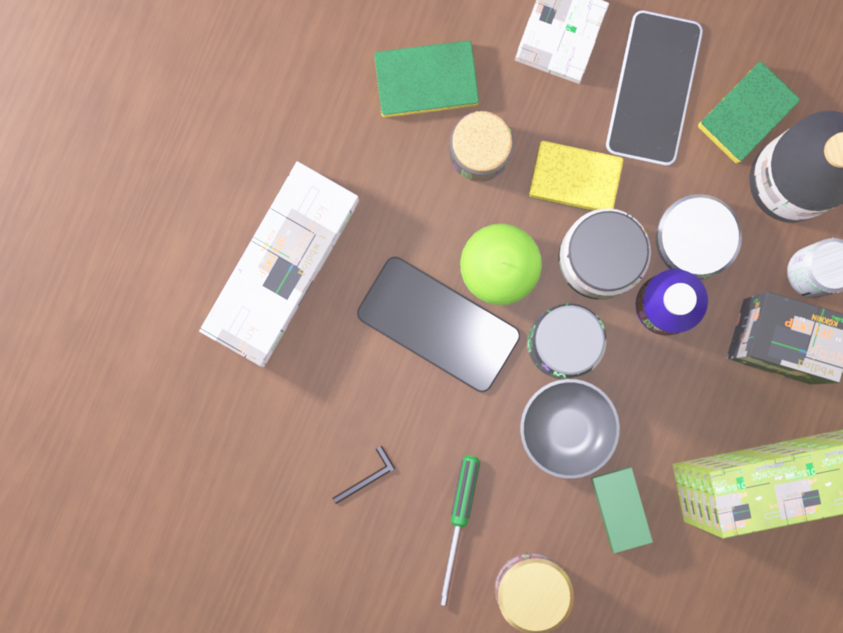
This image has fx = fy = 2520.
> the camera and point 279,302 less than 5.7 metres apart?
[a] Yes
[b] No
a
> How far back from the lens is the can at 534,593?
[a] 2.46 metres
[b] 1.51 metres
a
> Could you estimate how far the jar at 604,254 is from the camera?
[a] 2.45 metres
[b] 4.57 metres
a
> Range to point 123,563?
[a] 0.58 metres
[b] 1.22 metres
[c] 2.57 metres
c
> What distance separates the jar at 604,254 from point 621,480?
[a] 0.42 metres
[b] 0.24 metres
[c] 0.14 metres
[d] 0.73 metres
b
